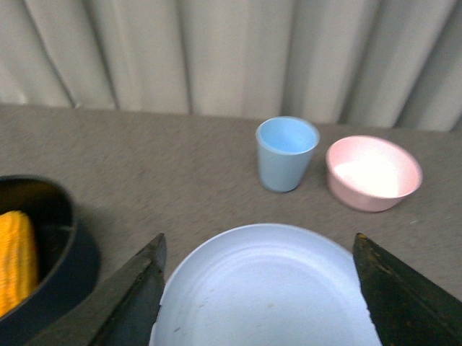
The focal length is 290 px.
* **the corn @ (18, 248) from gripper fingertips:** 30.6 centimeters
